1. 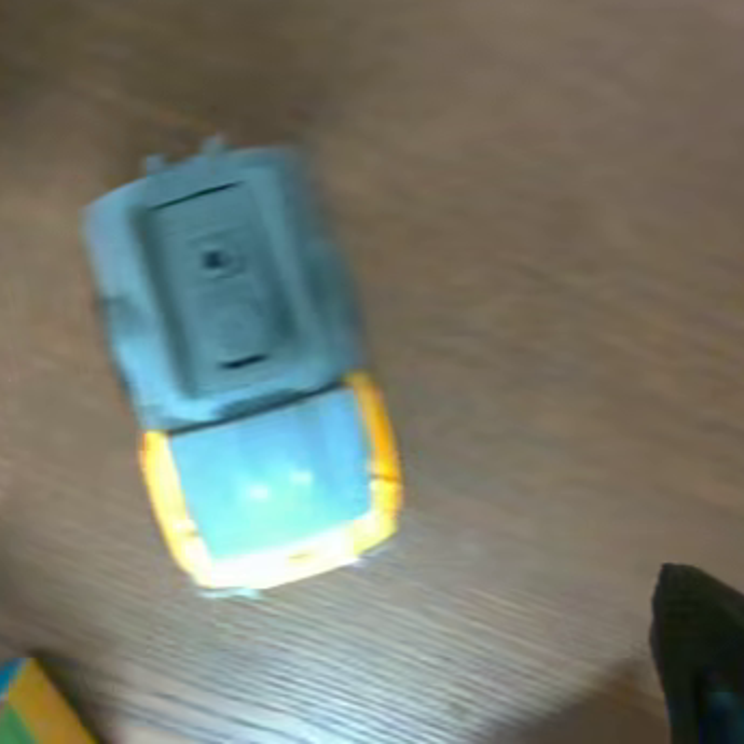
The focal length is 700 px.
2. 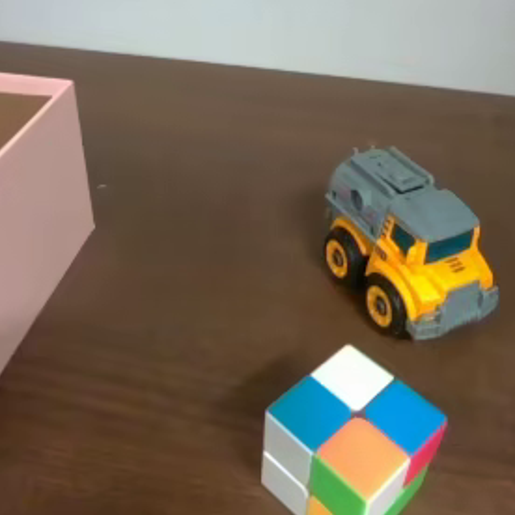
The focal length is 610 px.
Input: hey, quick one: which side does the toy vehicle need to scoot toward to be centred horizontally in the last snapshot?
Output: left
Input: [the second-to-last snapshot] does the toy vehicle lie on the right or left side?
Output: left
